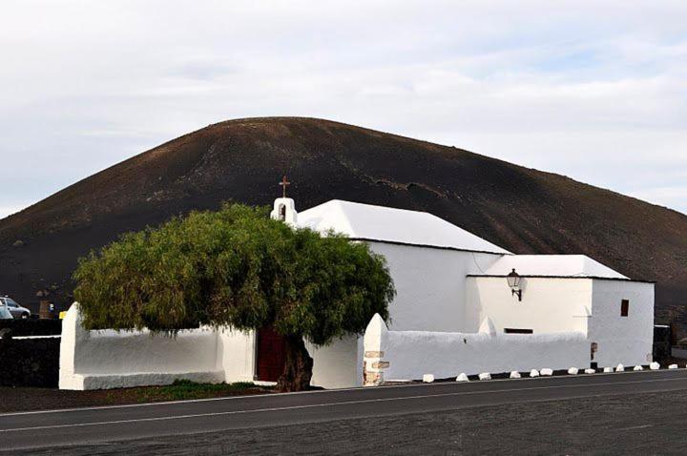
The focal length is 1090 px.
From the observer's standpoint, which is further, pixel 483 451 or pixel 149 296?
pixel 149 296

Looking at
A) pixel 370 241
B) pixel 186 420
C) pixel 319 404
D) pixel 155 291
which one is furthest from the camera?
pixel 370 241

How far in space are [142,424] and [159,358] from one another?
45.9 ft

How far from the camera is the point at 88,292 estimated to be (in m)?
28.1

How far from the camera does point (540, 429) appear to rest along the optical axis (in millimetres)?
16547

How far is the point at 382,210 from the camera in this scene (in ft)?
133

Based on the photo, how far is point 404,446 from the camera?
1441 centimetres

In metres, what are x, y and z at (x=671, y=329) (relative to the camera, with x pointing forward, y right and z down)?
(51.97, 15.61, 4.84)

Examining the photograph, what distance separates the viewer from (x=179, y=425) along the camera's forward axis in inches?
655

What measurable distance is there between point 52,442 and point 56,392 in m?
11.7

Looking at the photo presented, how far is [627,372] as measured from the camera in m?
33.2

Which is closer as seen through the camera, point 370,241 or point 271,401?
point 271,401

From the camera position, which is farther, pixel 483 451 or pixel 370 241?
pixel 370 241

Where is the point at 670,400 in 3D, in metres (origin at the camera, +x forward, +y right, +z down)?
(21.98, 6.58, 3.47)

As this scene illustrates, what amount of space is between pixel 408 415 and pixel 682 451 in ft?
17.6

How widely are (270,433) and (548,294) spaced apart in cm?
2540

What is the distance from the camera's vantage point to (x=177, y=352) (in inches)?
1253

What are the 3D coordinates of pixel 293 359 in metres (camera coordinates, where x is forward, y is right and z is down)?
(29.05, -1.33, 3.49)

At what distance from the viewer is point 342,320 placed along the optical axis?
2816 centimetres

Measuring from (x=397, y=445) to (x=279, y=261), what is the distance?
13.7m

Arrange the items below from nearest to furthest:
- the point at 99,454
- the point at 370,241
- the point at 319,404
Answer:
the point at 99,454
the point at 319,404
the point at 370,241

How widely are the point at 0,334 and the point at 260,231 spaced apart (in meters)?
8.63

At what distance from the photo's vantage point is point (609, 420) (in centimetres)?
1802
